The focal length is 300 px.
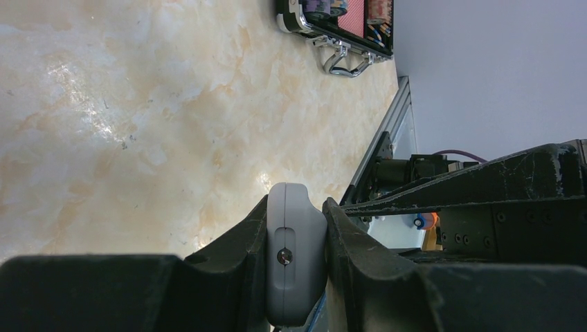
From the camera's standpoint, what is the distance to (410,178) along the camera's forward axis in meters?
0.515

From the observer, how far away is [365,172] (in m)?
0.528

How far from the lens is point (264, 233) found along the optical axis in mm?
97

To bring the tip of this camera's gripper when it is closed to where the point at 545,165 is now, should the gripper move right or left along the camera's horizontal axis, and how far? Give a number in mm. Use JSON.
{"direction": "right", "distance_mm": 95}

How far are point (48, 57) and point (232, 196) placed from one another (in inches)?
6.35

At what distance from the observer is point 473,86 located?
0.672 m

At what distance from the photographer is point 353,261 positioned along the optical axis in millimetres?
72

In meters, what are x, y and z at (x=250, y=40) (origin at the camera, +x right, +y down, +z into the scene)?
(-0.044, -0.117, 0.276)

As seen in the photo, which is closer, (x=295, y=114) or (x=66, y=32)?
(x=66, y=32)

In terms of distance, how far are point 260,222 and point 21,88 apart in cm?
14.2

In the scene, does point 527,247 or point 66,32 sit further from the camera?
point 66,32

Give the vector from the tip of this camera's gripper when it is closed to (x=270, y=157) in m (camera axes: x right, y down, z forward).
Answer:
(-0.029, -0.028, 0.164)

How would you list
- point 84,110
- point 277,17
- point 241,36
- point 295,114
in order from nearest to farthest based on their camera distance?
point 84,110
point 241,36
point 277,17
point 295,114

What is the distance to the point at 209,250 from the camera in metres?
0.082

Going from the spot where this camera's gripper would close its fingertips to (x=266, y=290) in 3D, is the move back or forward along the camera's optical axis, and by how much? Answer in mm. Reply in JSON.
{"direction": "back", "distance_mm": 54}

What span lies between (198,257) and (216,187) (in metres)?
0.184

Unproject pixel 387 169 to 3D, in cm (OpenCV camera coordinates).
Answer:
(15.9, 0.5, 53.5)

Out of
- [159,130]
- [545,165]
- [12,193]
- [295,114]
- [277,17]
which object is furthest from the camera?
[295,114]

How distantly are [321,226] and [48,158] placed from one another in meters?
0.151

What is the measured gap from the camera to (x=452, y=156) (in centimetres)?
79.7

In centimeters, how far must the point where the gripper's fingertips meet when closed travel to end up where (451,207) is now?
7.5

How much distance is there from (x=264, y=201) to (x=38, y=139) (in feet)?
0.406

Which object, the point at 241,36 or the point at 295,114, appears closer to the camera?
the point at 241,36

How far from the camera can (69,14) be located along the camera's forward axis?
0.159 m

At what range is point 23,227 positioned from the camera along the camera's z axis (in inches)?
5.89

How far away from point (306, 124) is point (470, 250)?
0.241m

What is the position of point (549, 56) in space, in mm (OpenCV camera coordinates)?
(486, -213, 573)
